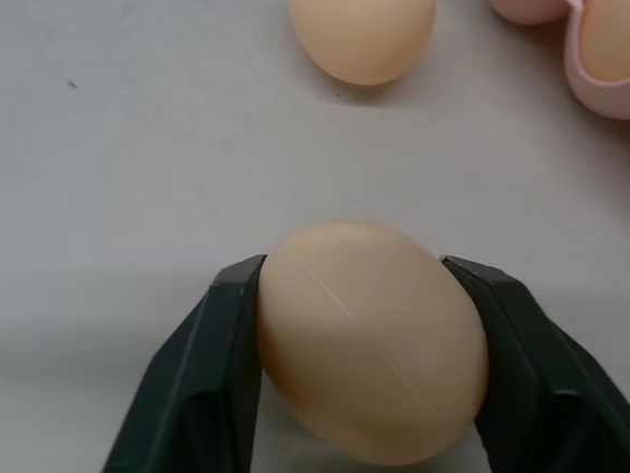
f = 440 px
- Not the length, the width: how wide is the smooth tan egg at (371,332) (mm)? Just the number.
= 37
